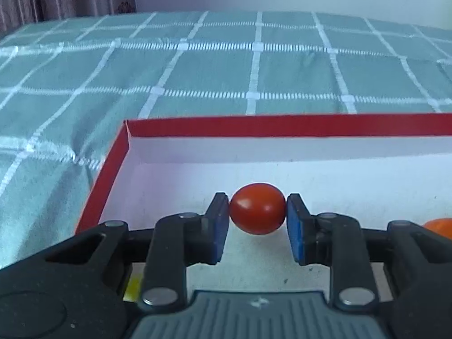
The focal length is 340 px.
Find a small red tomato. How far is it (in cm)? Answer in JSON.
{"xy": [257, 215], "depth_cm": 13.9}
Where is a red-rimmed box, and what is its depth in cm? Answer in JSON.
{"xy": [314, 123], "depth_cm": 22.1}
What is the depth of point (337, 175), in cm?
21.6
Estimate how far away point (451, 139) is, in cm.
23.0
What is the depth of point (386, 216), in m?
0.19
